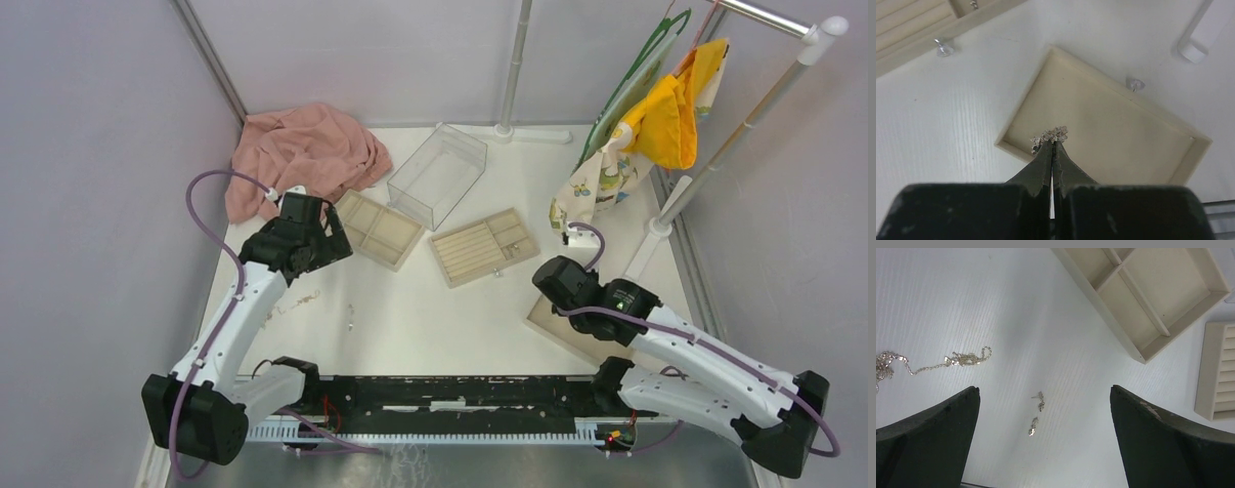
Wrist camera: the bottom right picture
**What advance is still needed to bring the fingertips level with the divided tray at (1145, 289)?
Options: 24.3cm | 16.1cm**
16.1cm

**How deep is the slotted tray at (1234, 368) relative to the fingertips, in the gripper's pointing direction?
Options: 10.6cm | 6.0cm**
10.6cm

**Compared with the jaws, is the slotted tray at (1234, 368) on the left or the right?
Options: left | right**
right

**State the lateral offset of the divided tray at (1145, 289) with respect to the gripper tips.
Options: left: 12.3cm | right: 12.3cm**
right: 12.3cm

